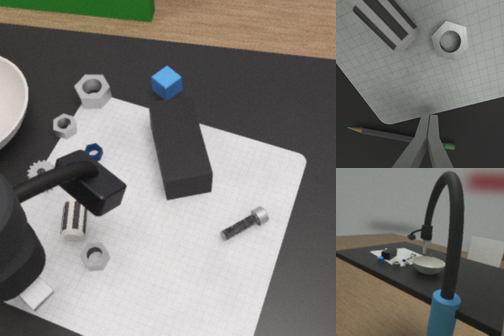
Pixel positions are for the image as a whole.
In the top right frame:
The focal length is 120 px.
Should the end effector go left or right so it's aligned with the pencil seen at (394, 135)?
left
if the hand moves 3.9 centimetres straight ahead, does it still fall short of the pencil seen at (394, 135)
no
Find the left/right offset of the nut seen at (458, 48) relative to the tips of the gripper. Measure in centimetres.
2 centimetres to the right
